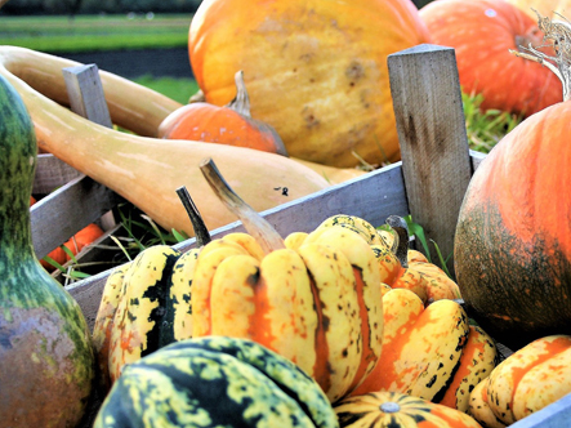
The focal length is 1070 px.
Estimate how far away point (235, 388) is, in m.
0.556
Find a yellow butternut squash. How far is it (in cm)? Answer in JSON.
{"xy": [141, 150], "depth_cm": 100.2}
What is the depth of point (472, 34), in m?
1.432
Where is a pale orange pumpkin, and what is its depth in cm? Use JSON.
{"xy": [309, 50], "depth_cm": 119.5}
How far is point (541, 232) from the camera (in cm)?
69.2
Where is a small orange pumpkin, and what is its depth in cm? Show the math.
Position in the image: (223, 124)
Opposite edges: (163, 120), (275, 129)
Size in the image = sqrt((275 - 163)**2 + (129 - 120)**2) = 112 px
Physical size ~ 11.8 cm
Depth = focal length * physical size / size in the image = 1070 * 11.8 / 112 = 112.7 cm
